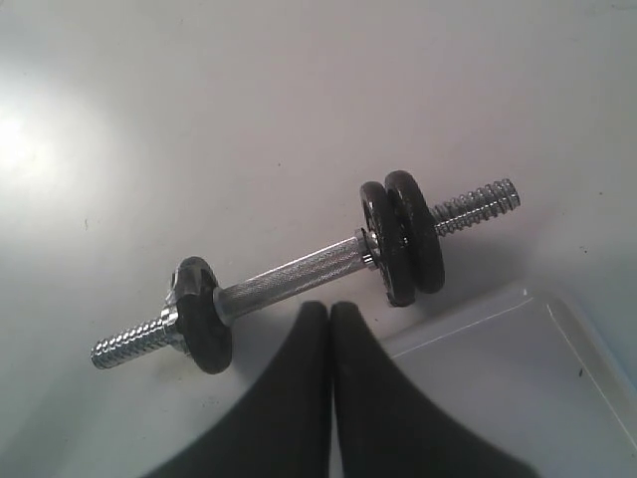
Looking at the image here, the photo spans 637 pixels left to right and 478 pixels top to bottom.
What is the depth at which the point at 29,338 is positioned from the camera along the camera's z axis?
1.673ft

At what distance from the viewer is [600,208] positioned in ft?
1.27

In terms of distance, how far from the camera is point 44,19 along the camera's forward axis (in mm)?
869

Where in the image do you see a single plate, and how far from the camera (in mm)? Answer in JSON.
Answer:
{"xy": [201, 317], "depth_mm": 350}

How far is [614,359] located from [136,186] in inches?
19.24

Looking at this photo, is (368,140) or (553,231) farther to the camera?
(368,140)

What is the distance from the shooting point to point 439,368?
0.36 m

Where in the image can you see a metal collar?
[171,319]

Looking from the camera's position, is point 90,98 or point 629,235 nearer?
point 629,235

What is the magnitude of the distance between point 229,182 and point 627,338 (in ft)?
1.25

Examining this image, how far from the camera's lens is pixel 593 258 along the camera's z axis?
0.37 meters

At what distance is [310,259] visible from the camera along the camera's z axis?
390 mm

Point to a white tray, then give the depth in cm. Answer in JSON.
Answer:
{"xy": [518, 398], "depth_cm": 33.7}

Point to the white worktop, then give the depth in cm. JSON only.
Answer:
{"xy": [199, 119], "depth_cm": 59.3}

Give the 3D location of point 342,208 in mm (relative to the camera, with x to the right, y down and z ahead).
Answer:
(24, -8, 465)

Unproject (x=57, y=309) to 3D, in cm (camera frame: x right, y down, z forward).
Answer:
(-27.1, 9.6, 51.7)

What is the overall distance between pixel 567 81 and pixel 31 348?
58.3 cm

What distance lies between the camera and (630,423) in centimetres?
30.9

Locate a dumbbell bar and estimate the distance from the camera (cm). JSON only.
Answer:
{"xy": [289, 277], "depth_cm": 38.7}

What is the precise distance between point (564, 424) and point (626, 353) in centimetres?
6.4

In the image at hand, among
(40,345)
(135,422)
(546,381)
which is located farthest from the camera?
(40,345)

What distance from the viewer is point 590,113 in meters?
0.43
